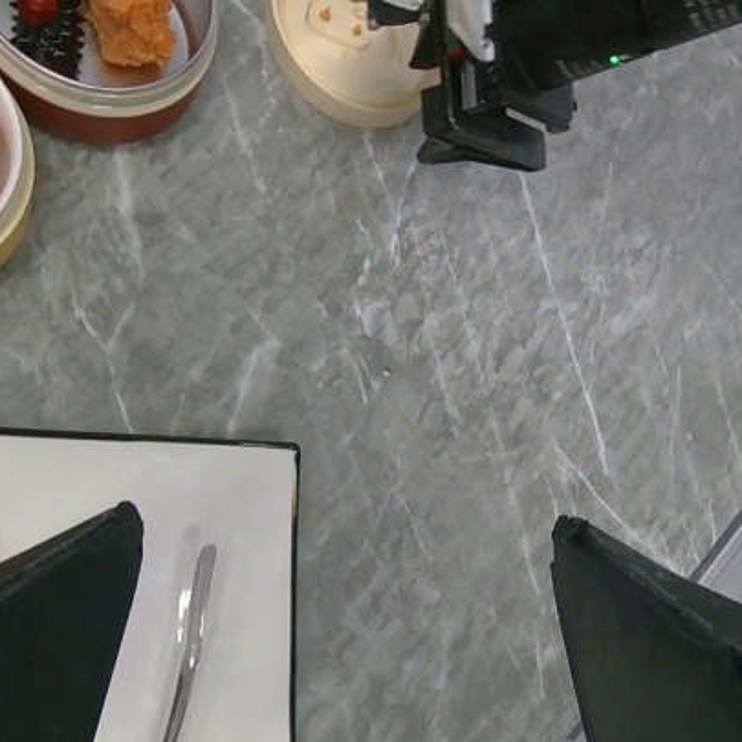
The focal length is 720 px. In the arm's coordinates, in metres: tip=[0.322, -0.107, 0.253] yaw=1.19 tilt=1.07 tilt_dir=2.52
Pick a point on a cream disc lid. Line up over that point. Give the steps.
Cream disc lid: pixel (349, 68)
Spot straight below the gripper: (180, 536)
Offset right in the picture ≈ 0.085 m
Offset up in the picture ≈ 0.278 m
Picture right, in the arm's axes = (cos(yaw), sin(yaw)) = (cos(1.19), sin(1.19)) = (0.372, 0.928)
Picture up, in the arm's axes = (-sin(yaw), cos(yaw)) = (-0.928, 0.372)
Move = offset right × picture right + offset up × picture up = 0.085 × (0.372, 0.928) + 0.278 × (-0.928, 0.372) = (-0.226, 0.182) m
New position = tip + move = (0.322, -0.107) + (-0.226, 0.182) = (0.096, 0.075) m
Distance to move = √((-0.226)² + 0.182²) = 0.290 m
Lined up already (within 0.02 m)? 0.290 ≥ 0.02, so no
